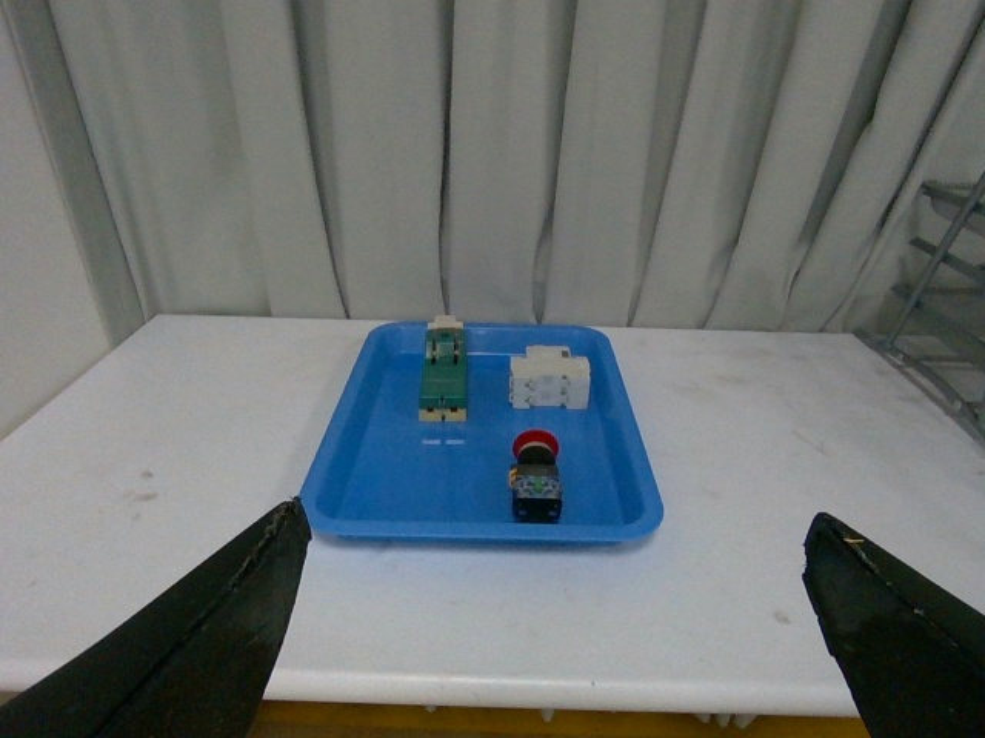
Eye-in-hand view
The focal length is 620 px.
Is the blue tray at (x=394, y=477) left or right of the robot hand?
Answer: The answer is left.
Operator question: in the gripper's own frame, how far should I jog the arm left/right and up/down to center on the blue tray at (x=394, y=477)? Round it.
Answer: Go 4 inches left and 10 inches down.
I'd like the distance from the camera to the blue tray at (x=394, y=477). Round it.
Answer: The depth is 20 inches.
